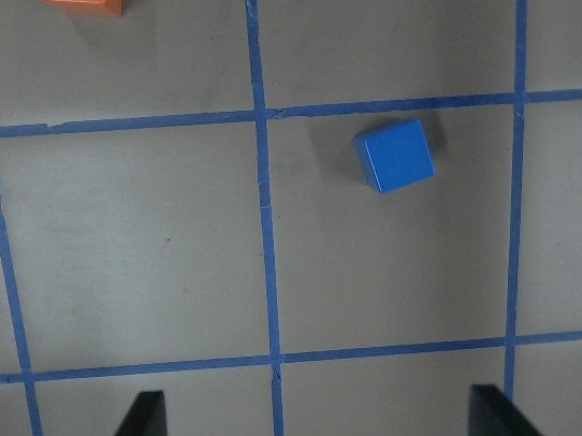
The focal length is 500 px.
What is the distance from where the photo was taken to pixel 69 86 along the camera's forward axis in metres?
0.433

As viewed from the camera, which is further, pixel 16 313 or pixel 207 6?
pixel 16 313

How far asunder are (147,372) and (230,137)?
246mm

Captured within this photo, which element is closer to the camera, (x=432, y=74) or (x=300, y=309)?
(x=432, y=74)

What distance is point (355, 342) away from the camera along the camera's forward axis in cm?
50.1

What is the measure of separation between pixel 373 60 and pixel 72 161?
11.21 inches

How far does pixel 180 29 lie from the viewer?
1.408 ft

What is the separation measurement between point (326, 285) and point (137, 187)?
0.201 m

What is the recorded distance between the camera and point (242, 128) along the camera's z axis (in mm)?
450

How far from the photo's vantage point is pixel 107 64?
431 millimetres

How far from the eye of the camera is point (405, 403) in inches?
20.42

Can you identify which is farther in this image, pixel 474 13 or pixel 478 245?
pixel 478 245

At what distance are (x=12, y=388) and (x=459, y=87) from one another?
0.516 m

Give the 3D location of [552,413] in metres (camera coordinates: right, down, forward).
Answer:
(0.277, 0.208, 0.533)

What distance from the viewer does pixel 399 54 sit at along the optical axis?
445 millimetres

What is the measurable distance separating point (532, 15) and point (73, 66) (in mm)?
405

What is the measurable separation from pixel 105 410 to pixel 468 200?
41.3 cm

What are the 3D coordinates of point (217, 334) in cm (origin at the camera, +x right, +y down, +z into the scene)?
(-7.3, 11.5, 48.9)

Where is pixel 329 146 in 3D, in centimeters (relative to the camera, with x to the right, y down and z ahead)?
(3.5, -6.5, 45.8)

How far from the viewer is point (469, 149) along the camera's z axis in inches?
18.40

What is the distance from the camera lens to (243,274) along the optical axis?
0.478 m
